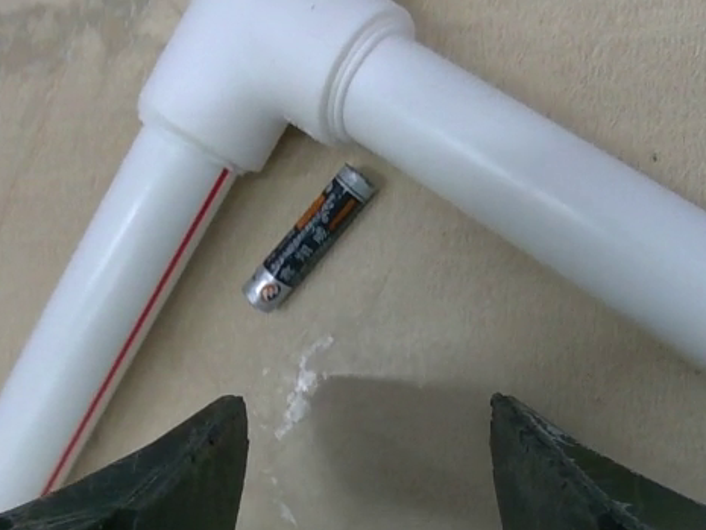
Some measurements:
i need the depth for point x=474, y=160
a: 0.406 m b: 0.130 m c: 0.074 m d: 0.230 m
b

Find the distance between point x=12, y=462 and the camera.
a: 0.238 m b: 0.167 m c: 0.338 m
b

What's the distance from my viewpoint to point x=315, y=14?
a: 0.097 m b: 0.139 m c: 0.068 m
b

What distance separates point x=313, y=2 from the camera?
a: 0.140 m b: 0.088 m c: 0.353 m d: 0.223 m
a

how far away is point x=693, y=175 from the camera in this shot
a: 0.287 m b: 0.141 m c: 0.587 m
b

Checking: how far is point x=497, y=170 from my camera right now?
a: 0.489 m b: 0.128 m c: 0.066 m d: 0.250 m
b

